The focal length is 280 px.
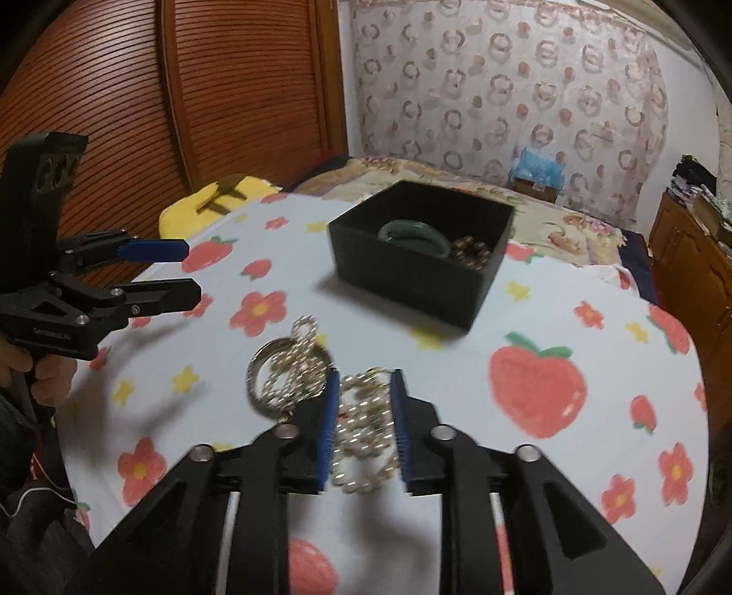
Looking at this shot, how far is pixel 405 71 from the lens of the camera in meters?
1.484

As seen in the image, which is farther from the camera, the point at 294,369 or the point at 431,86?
the point at 431,86

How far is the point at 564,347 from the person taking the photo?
181 millimetres

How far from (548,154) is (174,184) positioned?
2.092 metres

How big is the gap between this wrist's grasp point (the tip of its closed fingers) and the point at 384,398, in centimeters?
4.2

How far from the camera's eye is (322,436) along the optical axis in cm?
7.9

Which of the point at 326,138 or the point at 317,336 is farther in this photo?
the point at 326,138

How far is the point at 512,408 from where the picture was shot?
0.154 m

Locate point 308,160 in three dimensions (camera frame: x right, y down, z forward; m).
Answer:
(-0.261, -0.688, 1.162)

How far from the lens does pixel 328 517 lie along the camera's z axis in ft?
0.388

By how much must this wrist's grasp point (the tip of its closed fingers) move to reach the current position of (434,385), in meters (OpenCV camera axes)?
(0.044, 0.013, 0.044)

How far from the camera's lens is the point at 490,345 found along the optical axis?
0.629 ft

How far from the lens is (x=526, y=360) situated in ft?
0.584

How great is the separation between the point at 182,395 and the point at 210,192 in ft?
2.047

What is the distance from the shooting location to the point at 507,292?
0.230 m

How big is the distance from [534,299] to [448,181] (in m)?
1.169

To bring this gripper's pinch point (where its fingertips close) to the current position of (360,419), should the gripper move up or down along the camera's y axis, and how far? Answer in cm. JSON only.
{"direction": "down", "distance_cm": 2.8}

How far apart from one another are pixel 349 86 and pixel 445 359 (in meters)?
2.387

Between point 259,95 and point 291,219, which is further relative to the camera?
point 259,95

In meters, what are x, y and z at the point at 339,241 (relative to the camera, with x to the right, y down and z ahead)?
(-0.020, -0.054, 0.223)

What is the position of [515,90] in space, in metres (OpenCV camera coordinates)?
(0.981, -1.425, 1.221)

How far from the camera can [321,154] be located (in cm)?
121.7

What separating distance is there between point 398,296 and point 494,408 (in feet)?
0.371

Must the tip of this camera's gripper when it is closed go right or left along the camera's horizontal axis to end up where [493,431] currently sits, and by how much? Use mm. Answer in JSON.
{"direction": "right", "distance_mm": 76}

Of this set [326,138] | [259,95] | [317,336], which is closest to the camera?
[317,336]

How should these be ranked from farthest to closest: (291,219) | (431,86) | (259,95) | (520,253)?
1. (431,86)
2. (259,95)
3. (291,219)
4. (520,253)

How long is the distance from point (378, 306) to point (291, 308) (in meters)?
0.074
